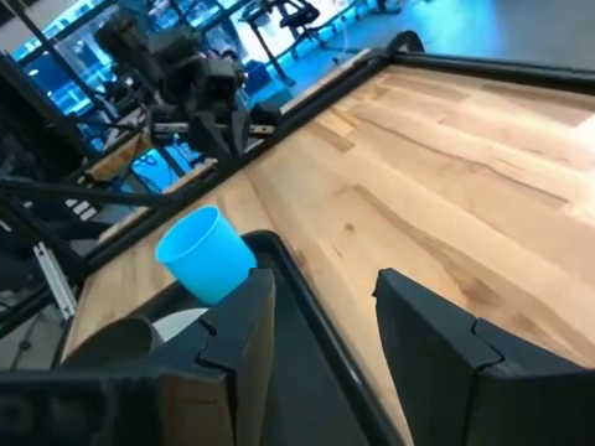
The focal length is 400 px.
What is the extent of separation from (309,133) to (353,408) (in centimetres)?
53.4

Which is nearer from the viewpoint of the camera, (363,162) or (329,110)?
(363,162)

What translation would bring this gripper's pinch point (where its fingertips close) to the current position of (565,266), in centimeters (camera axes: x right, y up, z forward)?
(18.2, -1.4, 17.9)

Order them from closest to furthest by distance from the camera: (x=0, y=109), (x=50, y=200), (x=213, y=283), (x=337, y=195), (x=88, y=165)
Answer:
(x=213, y=283) < (x=337, y=195) < (x=50, y=200) < (x=88, y=165) < (x=0, y=109)

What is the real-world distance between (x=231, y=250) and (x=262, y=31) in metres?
4.242

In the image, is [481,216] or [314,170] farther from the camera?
[314,170]

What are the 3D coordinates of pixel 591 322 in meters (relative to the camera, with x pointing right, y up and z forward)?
(0.184, -0.063, 0.251)

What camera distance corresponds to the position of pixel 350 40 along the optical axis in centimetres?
428.2

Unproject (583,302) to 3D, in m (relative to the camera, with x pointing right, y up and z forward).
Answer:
(0.187, -0.052, 0.263)

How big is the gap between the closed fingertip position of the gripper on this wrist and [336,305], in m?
0.277

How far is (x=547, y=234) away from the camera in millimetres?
315

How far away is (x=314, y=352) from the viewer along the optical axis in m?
0.349

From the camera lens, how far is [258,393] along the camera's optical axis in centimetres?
8.1

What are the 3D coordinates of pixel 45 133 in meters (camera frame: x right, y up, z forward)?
(-1.602, 0.571, 2.532)

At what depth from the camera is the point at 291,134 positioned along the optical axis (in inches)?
30.48

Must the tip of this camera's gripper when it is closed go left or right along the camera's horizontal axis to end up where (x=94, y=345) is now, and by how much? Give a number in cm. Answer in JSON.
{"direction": "left", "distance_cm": 21.4}

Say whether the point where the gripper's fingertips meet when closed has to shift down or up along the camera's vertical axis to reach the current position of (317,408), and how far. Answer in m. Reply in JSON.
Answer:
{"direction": "down", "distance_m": 0.123}

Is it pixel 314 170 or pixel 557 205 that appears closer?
pixel 557 205

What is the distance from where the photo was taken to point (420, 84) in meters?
0.636

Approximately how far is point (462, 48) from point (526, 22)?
15.45 inches

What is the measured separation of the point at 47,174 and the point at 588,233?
2.356 metres

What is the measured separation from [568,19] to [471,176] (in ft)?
8.559

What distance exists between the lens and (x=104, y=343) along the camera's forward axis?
1.324 feet

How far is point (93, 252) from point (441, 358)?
84.8 centimetres

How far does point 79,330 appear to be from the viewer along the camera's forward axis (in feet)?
2.057

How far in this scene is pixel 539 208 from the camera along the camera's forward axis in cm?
33.8

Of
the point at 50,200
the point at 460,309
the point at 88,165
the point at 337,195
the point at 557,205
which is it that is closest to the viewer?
the point at 460,309
